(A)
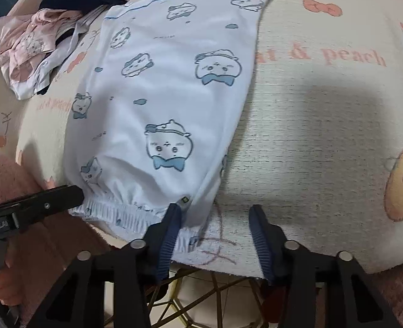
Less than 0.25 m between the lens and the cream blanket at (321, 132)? yes
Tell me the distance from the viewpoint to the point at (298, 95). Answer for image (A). 0.168 m
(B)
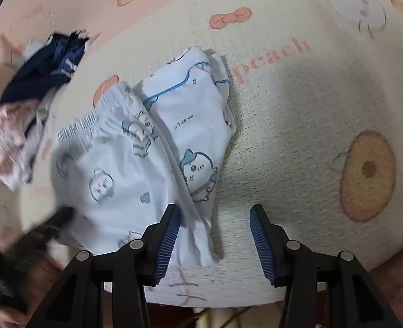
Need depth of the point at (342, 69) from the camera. 0.116 m
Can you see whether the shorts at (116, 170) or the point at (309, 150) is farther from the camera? the shorts at (116, 170)
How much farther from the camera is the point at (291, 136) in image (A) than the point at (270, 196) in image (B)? 0.037 m
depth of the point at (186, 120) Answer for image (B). 0.150 m
